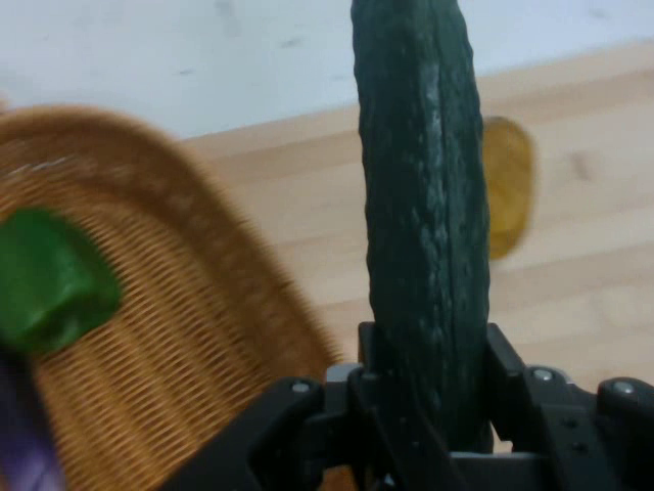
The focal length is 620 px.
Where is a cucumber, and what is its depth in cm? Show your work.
Position in the image: (414, 72)
Endpoints: (367, 227), (487, 220)
Size in pixels = √((487 - 367)² + (227 - 220)²) = 120 px
True size ≈ 3.0 cm
Distance = focal length × true size / size in pixels = 620 × 3.0 / 120 = 15.5 cm
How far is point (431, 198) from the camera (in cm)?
14.5
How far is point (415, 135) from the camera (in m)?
0.15
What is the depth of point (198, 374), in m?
0.40
